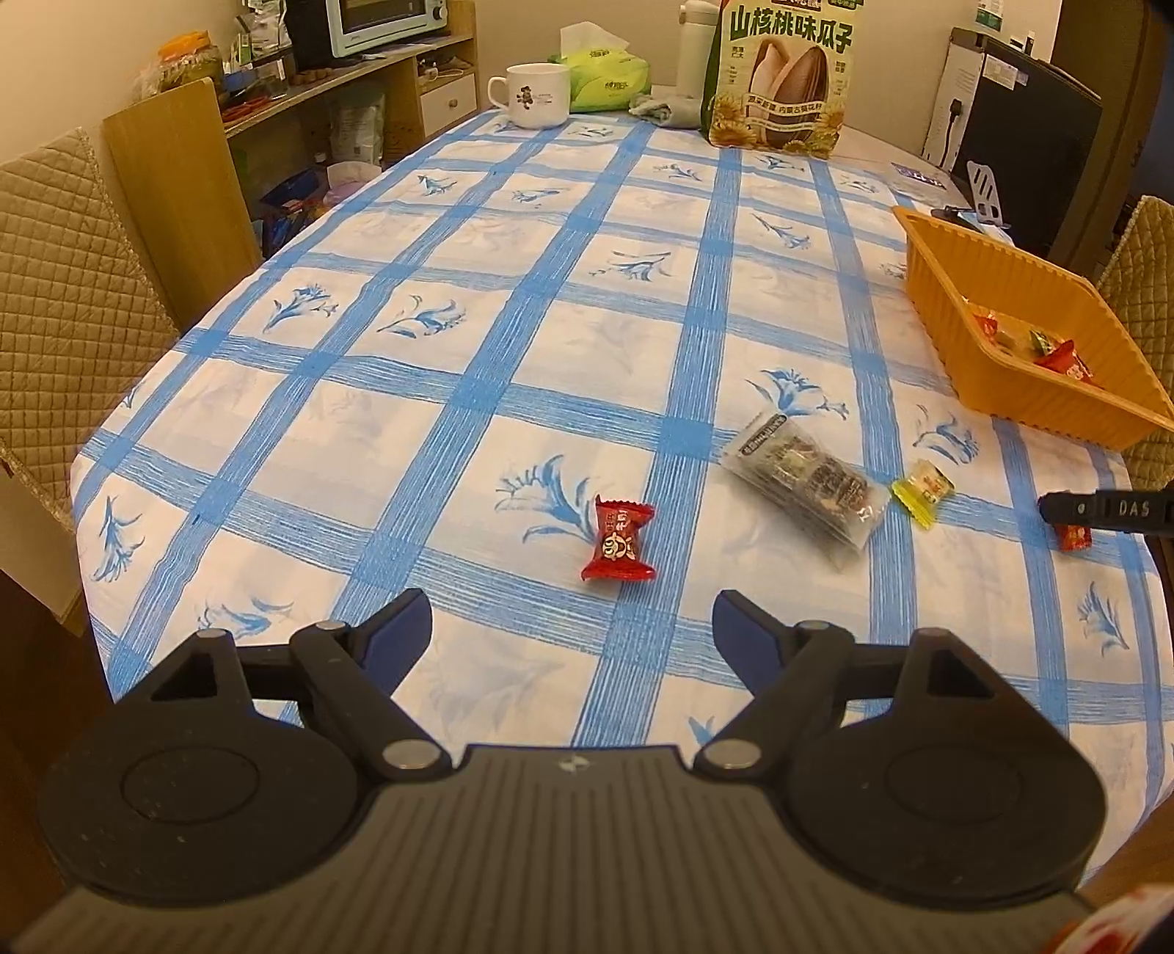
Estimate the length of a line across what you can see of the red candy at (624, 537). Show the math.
Physical size ≈ 3.5 cm
Endpoints: (617, 578), (631, 502)
Apparent size = sqrt((631 - 617)^2 + (578 - 502)^2) = 77 px
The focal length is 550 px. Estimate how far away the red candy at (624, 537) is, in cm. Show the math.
Distance from the camera = focal length * physical size / apparent size = 550 * 3.5 / 77 = 25.0 cm
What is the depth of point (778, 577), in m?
0.242
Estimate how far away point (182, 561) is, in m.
0.238
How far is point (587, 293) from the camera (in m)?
0.379
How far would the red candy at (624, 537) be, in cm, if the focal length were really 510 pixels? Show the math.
Distance from the camera = focal length * physical size / apparent size = 510 * 3.5 / 77 = 23.2 cm
